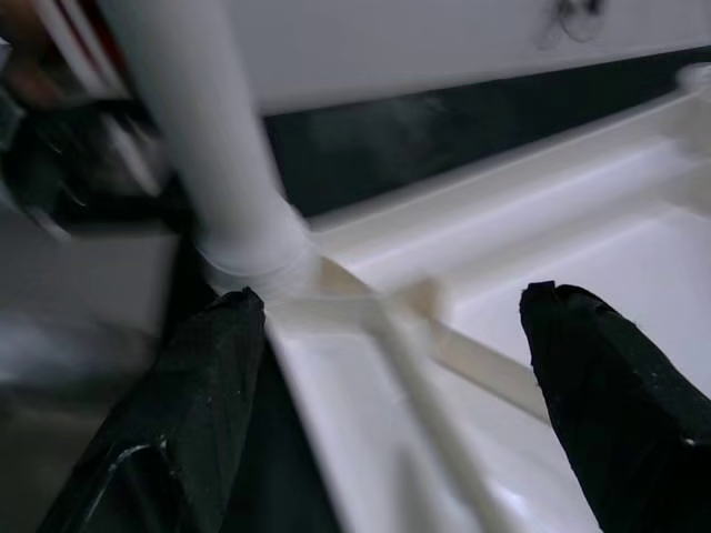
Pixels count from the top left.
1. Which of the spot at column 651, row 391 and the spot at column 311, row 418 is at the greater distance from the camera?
The spot at column 311, row 418.
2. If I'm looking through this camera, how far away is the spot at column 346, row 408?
192 millimeters.
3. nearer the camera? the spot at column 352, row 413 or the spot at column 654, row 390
The spot at column 654, row 390.
